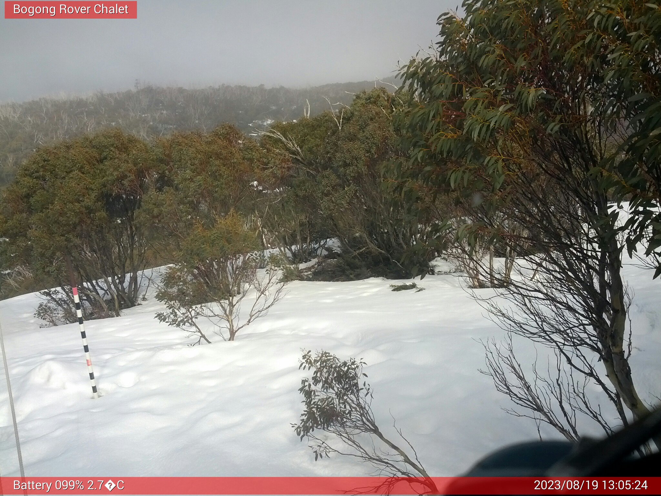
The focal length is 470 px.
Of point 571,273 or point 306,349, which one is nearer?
point 571,273

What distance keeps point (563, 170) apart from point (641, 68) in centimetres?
52

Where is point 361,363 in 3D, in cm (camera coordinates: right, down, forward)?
(19, 69, 282)

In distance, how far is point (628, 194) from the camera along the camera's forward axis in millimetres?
1449

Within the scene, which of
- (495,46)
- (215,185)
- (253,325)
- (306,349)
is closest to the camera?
(495,46)

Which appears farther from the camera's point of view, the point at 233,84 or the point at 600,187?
the point at 233,84

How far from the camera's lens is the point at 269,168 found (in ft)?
19.1

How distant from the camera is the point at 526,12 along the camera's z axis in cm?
169

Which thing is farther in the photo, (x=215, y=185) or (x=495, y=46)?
(x=215, y=185)

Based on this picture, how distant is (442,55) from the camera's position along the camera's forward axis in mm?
2012

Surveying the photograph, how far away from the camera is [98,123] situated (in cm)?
607

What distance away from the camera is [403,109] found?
6.91 feet

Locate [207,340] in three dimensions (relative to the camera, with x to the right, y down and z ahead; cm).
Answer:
(-104, 78, 398)

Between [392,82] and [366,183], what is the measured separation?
185cm

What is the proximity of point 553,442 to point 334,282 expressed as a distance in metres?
4.39

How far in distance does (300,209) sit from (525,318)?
411cm

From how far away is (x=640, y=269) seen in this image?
153 inches

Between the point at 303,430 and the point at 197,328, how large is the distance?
1.98 meters

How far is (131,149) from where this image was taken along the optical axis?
6141 mm

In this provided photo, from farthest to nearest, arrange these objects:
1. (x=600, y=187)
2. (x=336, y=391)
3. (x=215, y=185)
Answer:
(x=215, y=185), (x=336, y=391), (x=600, y=187)

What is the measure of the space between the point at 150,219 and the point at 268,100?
2326 mm

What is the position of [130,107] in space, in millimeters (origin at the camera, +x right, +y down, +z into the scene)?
(-2603, -1831, 6117)

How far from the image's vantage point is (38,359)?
11.7 ft
